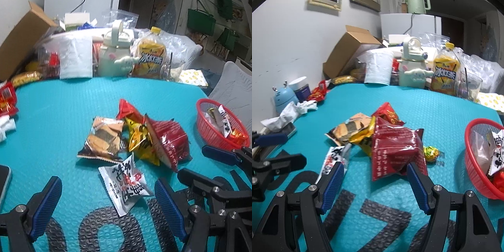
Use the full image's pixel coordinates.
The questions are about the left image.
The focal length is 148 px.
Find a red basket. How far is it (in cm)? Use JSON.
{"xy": [206, 124], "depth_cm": 25.4}
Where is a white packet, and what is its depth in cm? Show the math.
Pixel: (125, 185)
Edge pixels: (107, 193), (144, 175)
Size in the image = √((144 - 107)² + (193 - 175)²) = 41 px
Real size ≈ 5.6 cm
Depth = focal length × real size / size in the image = 148 × 5.6 / 41 = 20.2 cm
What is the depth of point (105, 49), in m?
0.358
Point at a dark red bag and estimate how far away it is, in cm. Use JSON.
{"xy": [170, 139], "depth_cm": 21.5}
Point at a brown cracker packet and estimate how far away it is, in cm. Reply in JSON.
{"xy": [104, 139], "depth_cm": 23.9}
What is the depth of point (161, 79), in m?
0.450
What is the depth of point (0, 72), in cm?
33.3
